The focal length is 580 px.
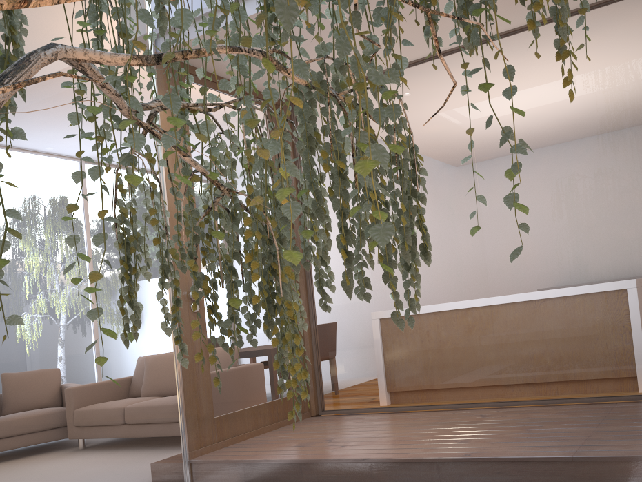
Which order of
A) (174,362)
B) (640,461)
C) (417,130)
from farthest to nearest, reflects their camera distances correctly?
(417,130), (174,362), (640,461)

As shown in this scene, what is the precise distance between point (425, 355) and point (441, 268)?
618mm

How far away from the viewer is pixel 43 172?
3380 millimetres

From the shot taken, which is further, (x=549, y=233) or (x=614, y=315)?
(x=549, y=233)

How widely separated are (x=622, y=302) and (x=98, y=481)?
117 inches

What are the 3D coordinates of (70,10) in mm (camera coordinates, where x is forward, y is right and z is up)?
(3652, -1292, 1211)

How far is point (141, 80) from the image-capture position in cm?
391

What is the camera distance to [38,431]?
123 inches

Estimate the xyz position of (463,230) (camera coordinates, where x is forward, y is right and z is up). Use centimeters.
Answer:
(387, 94, 8)

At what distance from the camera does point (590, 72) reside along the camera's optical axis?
3.38m

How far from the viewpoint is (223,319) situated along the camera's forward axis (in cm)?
407

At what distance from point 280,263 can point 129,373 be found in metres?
2.35

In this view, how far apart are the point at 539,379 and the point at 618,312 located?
67cm

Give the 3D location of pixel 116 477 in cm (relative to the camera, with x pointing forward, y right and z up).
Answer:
(336, -101, -124)

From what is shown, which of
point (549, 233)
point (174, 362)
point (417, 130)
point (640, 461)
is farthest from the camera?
point (417, 130)

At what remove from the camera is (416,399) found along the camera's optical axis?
4.03 m

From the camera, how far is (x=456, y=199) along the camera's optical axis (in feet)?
12.8

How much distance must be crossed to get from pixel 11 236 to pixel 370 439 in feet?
6.70

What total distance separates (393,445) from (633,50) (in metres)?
2.68

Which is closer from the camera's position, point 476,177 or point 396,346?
point 476,177

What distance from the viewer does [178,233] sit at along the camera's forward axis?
1.56m

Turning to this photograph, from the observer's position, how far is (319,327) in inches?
181

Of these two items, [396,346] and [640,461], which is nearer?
[640,461]
